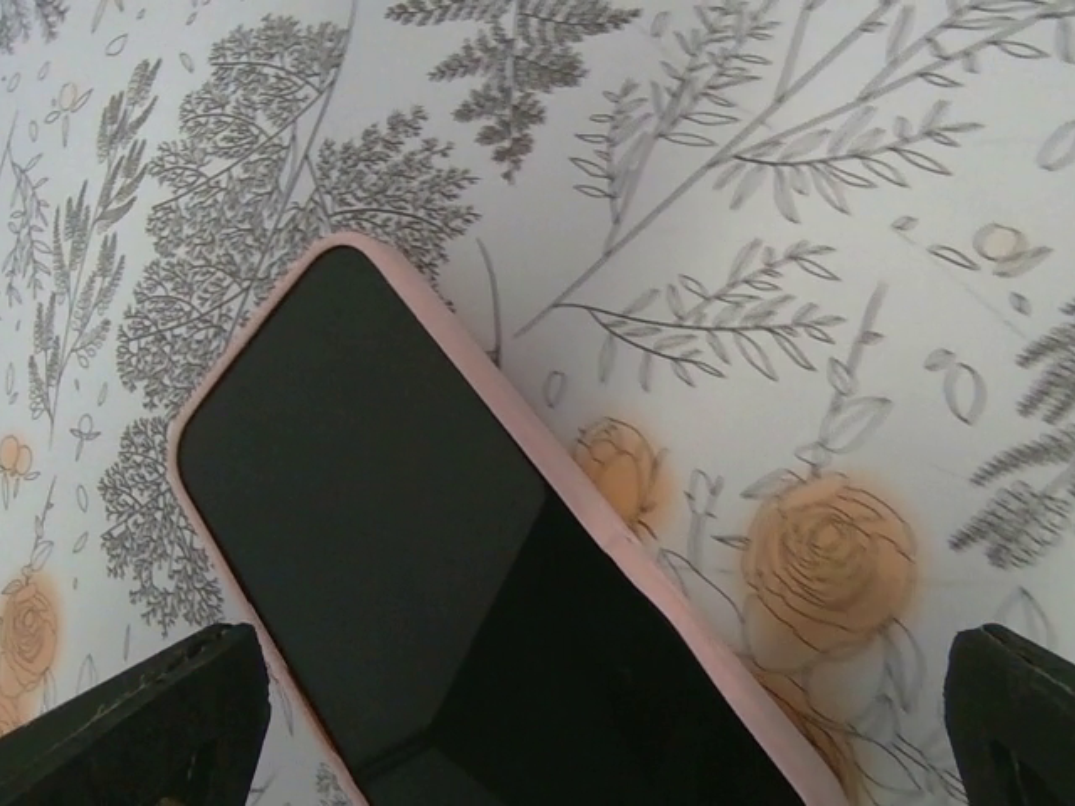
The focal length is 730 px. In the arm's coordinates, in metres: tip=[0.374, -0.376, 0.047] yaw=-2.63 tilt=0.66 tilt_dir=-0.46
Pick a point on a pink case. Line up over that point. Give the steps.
Pink case: pixel (786, 746)
Spot straight below the gripper: (667, 627)
Gap right in the picture ≈ 0.018 m
Gap up in the picture ≈ -0.018 m
Picture right, in the arm's axes = (cos(yaw), sin(yaw)) = (cos(-2.63), sin(-2.63)) = (-0.872, -0.490)
Picture up, in the arm's axes = (-sin(yaw), cos(yaw)) = (0.490, -0.872)
Move = gap right × picture right + gap up × picture up = 0.018 × (-0.872, -0.490) + (-0.018) × (0.490, -0.872) = (-0.025, 0.007) m
New position = tip + move = (0.374, -0.376) + (-0.025, 0.007) = (0.349, -0.369) m
Distance to move = √((-0.025)² + 0.007²) = 0.026 m
Lined up before moving (within 0.02 m)? 0.026 ≥ 0.02, so no
